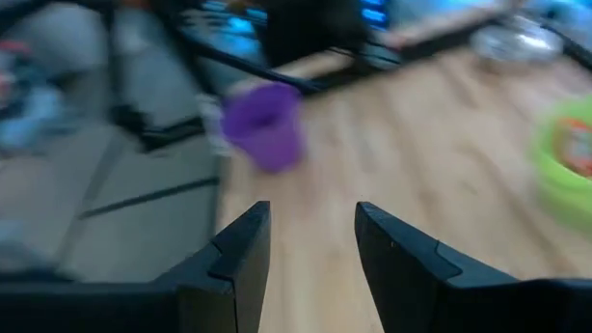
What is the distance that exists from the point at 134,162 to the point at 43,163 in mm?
1487

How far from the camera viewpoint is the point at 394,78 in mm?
727

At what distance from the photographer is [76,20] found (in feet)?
14.27

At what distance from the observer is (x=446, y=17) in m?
0.81

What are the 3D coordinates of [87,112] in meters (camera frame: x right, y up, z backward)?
(-2.652, 0.686, -3.915)

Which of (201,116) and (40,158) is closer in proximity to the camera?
(201,116)

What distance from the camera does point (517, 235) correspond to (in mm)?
424

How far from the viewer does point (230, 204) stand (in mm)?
640

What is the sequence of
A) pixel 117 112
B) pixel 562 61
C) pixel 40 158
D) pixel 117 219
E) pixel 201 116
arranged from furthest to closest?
pixel 40 158
pixel 117 219
pixel 201 116
pixel 117 112
pixel 562 61

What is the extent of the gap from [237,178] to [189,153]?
197.5 cm

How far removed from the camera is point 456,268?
0.06m

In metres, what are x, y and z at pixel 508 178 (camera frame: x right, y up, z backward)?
(0.327, -0.018, -0.481)

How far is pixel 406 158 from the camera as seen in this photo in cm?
56.8

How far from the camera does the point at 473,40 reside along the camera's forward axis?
713 millimetres

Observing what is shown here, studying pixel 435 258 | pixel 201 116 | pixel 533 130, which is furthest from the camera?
pixel 201 116

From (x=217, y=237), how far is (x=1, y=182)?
4.69 meters

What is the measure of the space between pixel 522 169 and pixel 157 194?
2.29 m

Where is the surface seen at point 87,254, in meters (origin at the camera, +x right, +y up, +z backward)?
(-1.444, -0.607, -2.126)

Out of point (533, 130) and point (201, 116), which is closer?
point (533, 130)

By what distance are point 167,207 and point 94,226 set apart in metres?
0.66

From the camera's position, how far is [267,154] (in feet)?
1.94

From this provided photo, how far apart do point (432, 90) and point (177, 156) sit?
2265 millimetres

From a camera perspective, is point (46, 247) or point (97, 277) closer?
point (97, 277)
